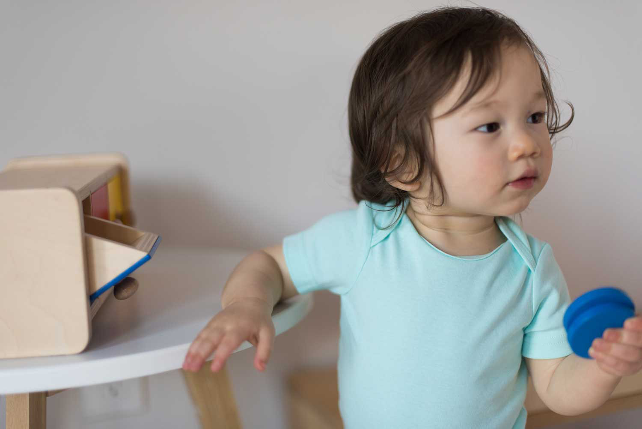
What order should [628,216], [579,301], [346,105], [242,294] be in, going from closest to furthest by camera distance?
1. [579,301]
2. [242,294]
3. [346,105]
4. [628,216]

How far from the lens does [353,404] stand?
0.71 m

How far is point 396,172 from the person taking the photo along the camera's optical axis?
671 mm

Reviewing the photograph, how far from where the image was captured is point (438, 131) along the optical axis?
0.62m

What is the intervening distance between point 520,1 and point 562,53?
119 millimetres

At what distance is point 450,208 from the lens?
0.67m

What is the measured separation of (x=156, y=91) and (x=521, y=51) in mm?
537

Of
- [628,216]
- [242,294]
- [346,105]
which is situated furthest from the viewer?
[628,216]

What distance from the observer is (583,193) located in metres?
1.14

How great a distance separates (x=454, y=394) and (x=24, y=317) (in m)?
0.44

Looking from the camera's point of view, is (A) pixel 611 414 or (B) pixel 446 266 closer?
(B) pixel 446 266

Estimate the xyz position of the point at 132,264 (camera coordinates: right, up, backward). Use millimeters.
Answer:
(-178, -47, -578)

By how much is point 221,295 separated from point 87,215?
0.18 m

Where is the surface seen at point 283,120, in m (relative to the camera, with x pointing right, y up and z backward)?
(-0.06, 0.15, -0.98)

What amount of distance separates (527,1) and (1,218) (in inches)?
35.5

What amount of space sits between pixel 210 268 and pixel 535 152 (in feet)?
1.53

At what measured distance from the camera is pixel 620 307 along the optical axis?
0.53 m

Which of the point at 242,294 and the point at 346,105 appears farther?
the point at 346,105

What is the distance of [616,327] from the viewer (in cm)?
54

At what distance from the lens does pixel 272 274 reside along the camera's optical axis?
717 millimetres

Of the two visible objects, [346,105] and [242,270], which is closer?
[242,270]

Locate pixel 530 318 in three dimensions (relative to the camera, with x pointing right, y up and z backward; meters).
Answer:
(0.23, -0.11, -0.67)

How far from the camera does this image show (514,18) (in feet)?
3.46
